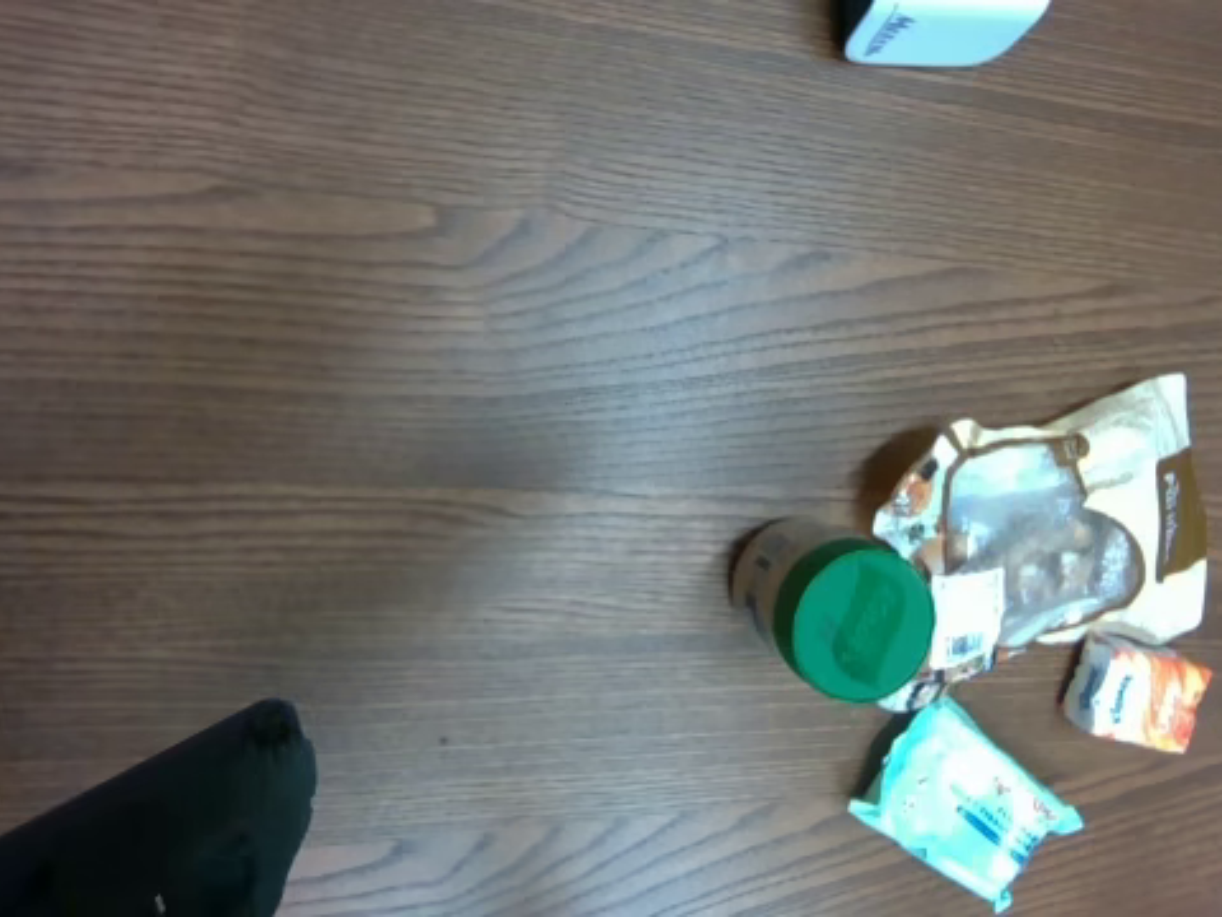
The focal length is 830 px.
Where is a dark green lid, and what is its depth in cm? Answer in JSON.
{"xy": [856, 620], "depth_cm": 33.8}
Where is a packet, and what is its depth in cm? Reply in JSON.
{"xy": [958, 803], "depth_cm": 43.5}
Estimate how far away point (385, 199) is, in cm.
35.0
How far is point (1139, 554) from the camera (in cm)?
45.0
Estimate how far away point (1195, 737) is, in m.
0.509
